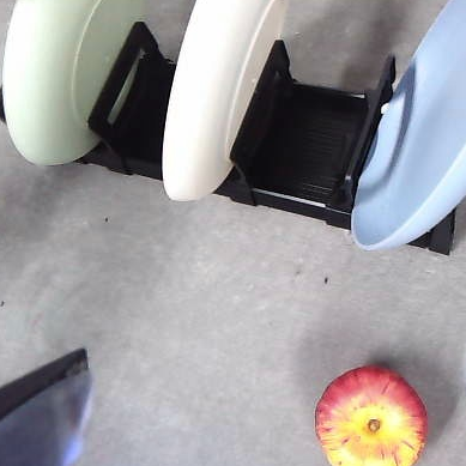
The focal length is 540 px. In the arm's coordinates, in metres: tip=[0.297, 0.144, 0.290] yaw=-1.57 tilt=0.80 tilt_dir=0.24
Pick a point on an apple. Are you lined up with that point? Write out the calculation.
Apple: pixel (363, 442)
Spot straight below the gripper: (371, 446)
Gap right in the image ≈ 0.022 m
Gap up in the image ≈ -0.021 m
Image right, in the arm's axes = (cos(yaw), sin(yaw)) = (cos(-1.57), sin(-1.57)) = (0.001, -1.000)
Image up, in the arm's axes = (-sin(yaw), cos(yaw)) = (1.000, 0.001)
Move = gap right · image right + gap up · image up = 0.022 · (0.001, -1.000) + (-0.021) · (1.000, 0.001) = (-0.021, -0.022) m
Goal = tip + move = (0.297, 0.144) + (-0.021, -0.022) = (0.276, 0.122) m
Distance to move = √((-0.021)² + (-0.022)²) = 0.030 m
Lined up (within 0.02 m)? 0.030 ≥ 0.02, so no
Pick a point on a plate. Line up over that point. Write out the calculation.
Plate: pixel (73, 22)
Spot straight below the gripper: (371, 446)
Gap right in the image ≈ -0.172 m
Gap up in the image ≈ 0.263 m
Image right, in the arm's axes = (cos(yaw), sin(yaw)) = (cos(-1.57), sin(-1.57)) = (0.001, -1.000)
Image up, in the arm's axes = (-sin(yaw), cos(yaw)) = (1.000, 0.001)
Move = gap right · image right + gap up · image up = -0.172 · (0.001, -1.000) + 0.263 · (1.000, 0.001) = (0.263, 0.172) m
Goal = tip + move = (0.297, 0.144) + (0.263, 0.172) = (0.560, 0.316) m
Distance to move = √(0.263² + 0.172²) = 0.314 m
Lined up before the move (within 0.02 m)? 0.314 ≥ 0.02, so no
